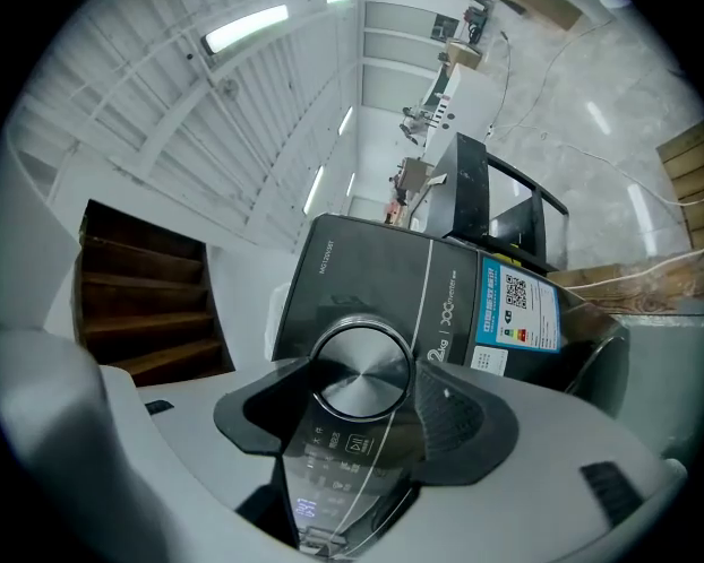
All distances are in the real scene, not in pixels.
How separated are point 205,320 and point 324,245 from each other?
1861mm

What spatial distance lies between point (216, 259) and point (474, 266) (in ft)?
7.064

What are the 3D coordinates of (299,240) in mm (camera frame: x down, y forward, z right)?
(-1107, 4428, -1417)

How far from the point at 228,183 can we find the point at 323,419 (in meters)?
2.476

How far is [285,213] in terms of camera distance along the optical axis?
10.715 ft

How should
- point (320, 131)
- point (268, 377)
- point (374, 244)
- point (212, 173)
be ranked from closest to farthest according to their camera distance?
1. point (268, 377)
2. point (374, 244)
3. point (212, 173)
4. point (320, 131)

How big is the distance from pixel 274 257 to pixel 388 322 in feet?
6.298

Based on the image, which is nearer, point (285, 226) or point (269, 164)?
point (269, 164)

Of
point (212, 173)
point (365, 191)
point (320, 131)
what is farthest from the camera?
point (365, 191)

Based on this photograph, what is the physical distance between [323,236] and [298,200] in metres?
4.080

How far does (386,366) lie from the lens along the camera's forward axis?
3.61 inches

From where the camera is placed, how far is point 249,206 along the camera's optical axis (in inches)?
85.70

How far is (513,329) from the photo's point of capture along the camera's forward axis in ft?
0.321

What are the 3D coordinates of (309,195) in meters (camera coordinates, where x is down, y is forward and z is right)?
(-1.823, 3.327, -0.904)

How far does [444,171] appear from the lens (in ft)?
2.063

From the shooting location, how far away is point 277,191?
2496 millimetres

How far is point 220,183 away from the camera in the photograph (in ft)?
4.992

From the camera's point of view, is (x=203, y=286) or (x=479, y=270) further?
(x=203, y=286)

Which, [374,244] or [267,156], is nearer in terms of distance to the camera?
[374,244]

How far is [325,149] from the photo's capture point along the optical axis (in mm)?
3745

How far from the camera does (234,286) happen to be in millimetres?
1579

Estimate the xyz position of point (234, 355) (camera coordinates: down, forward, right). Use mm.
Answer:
(737, 1446, -1164)

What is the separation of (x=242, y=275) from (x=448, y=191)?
1.880 metres
